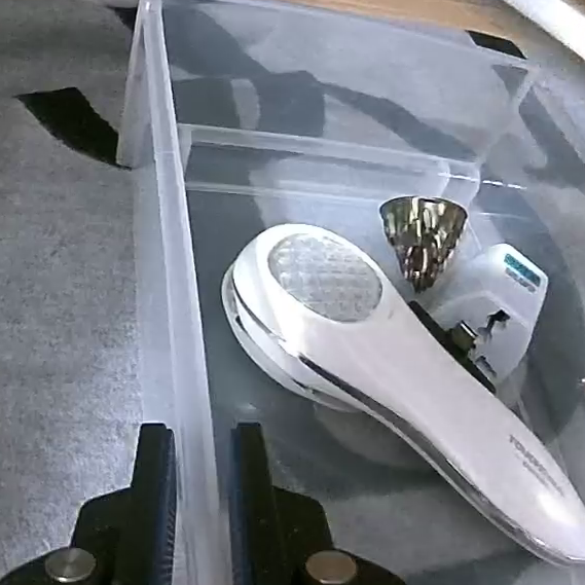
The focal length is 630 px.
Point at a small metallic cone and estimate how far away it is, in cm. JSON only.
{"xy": [422, 226], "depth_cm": 22.1}
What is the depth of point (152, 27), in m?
0.177
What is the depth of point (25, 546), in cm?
15.3
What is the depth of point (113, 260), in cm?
21.4
